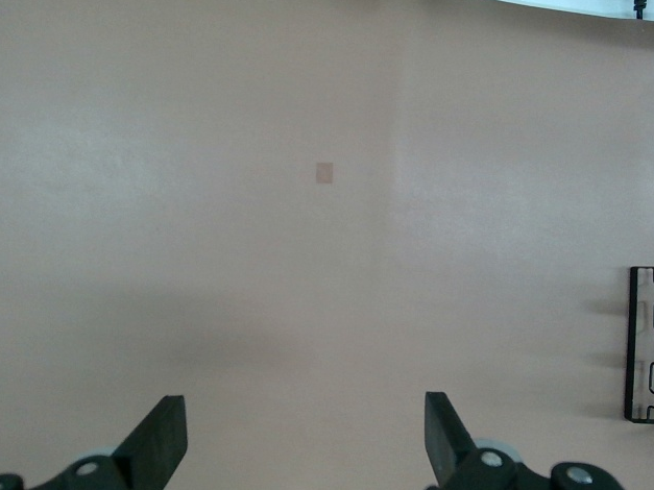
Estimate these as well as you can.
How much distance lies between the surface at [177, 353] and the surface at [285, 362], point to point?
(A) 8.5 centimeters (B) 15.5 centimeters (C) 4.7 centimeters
B

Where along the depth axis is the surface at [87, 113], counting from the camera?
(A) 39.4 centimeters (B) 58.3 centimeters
B

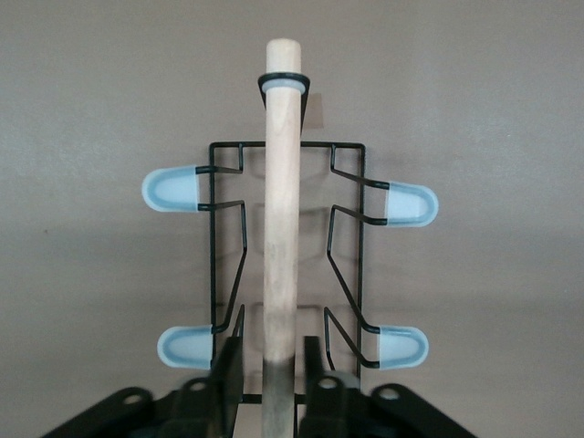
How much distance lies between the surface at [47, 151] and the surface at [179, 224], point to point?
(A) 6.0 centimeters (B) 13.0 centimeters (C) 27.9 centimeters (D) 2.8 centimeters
B

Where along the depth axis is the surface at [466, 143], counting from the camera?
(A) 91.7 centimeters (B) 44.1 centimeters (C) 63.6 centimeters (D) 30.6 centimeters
D

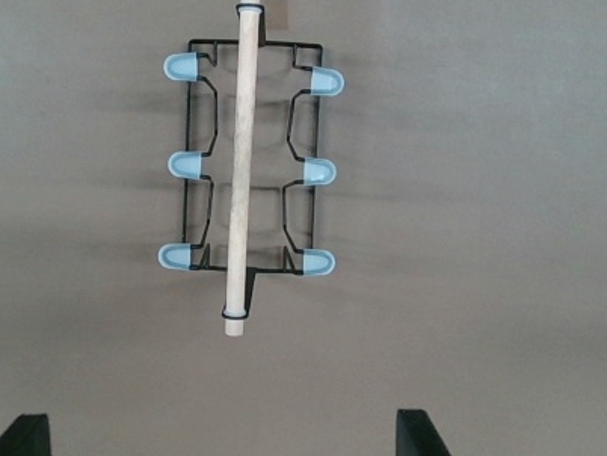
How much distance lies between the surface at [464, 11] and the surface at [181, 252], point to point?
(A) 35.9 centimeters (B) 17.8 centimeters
A

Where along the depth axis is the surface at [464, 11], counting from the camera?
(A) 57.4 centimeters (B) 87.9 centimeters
A

